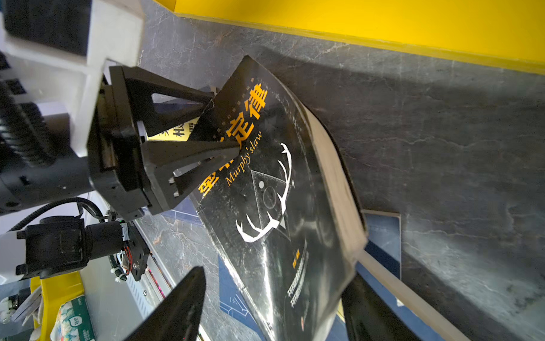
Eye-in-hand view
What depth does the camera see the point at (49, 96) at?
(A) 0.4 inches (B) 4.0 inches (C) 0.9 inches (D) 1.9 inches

(B) 4.0 inches

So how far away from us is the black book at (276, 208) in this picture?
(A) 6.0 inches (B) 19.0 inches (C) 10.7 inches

(A) 6.0 inches

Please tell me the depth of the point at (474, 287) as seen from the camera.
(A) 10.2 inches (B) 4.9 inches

(B) 4.9 inches

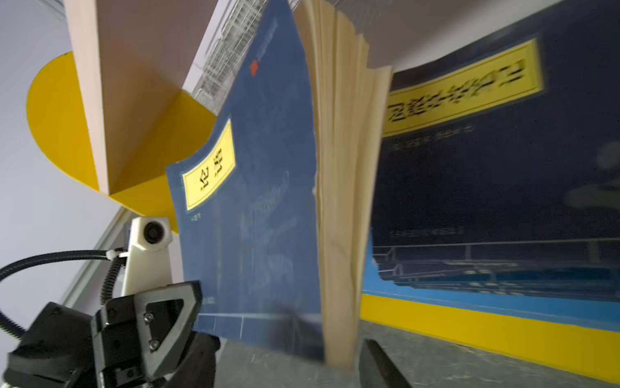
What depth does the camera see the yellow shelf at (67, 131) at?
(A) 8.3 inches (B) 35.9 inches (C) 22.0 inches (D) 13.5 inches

(D) 13.5 inches

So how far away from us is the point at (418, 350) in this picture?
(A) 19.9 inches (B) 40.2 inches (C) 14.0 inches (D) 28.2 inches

(C) 14.0 inches

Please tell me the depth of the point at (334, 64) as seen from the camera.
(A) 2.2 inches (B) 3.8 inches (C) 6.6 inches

(B) 3.8 inches

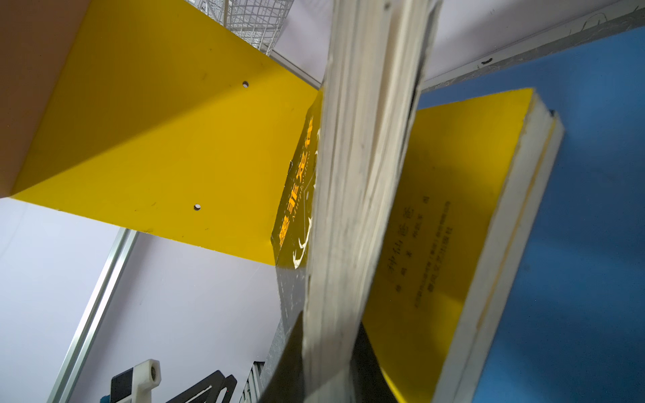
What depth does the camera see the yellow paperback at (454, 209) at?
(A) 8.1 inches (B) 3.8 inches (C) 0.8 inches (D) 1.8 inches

(B) 3.8 inches

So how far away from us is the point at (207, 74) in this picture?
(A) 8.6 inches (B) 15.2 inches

(A) 8.6 inches

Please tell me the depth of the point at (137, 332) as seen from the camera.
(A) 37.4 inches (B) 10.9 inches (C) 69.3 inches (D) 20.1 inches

(D) 20.1 inches

